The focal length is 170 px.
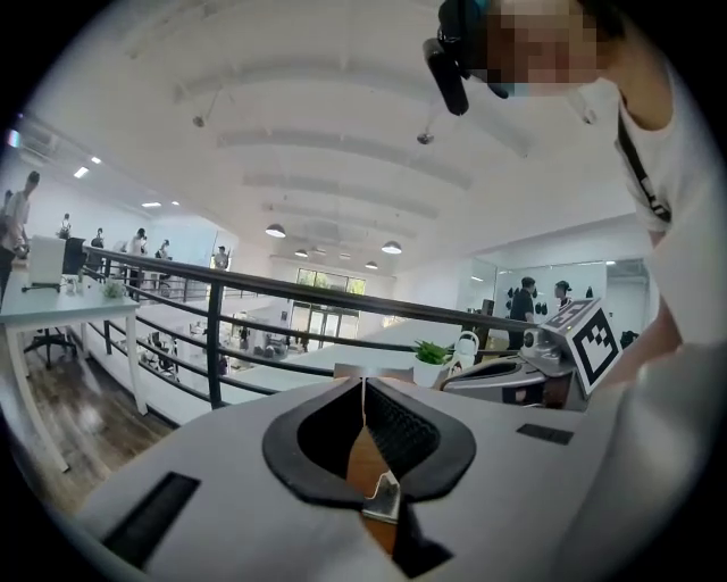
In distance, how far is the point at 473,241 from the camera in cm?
329.8

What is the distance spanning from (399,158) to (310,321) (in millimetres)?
6280

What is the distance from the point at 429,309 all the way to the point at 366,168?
144.19 inches

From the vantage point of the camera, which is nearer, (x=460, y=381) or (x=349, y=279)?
(x=460, y=381)

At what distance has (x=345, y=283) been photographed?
6.466 metres

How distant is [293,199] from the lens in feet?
14.816

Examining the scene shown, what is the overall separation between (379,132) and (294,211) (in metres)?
3.617

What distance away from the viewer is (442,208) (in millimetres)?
4037

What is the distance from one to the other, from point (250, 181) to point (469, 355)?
5.819 meters

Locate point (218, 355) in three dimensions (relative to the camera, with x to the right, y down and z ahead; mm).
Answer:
(-798, 350, 739)

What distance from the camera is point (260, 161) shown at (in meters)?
3.123

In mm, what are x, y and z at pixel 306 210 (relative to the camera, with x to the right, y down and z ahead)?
(-1844, -2557, 4977)

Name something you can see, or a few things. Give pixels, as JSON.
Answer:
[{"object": "clip", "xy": [384, 496]}]

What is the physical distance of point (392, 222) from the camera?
5111 mm

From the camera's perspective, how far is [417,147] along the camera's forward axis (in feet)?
8.201

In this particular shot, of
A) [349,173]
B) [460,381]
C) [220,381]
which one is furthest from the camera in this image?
[349,173]

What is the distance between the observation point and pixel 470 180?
2896 millimetres

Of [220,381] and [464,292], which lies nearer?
[220,381]
